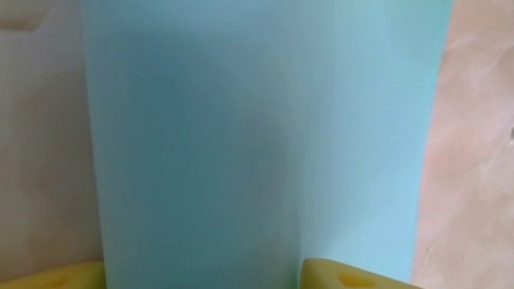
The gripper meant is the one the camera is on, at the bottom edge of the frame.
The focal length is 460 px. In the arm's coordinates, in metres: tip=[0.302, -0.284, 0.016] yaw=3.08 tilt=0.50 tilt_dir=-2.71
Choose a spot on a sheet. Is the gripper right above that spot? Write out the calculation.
Sheet: at (207, 178)
Where the gripper would land: (203, 278)
Error right in the image ≈ 0.001 m
Error up in the image ≈ 0.021 m
Image right, in the arm's axes = (cos(yaw), sin(yaw)) = (cos(3.08), sin(3.08)) = (-0.998, 0.062)
Image up, in the arm's axes = (-sin(yaw), cos(yaw)) = (-0.062, -0.998)
Move = error right * image right + error up * image up = 0.001 * (-0.998, 0.062) + 0.021 * (-0.062, -0.998) = (-0.002, -0.021) m
Goal = tip + move = (0.302, -0.284) + (-0.002, -0.021) = (0.300, -0.305) m
Length of the move = sqrt((-0.002)^2 + (-0.021)^2) = 0.021 m
Lined up (within 0.02 m)? 0.021 >= 0.02, so no
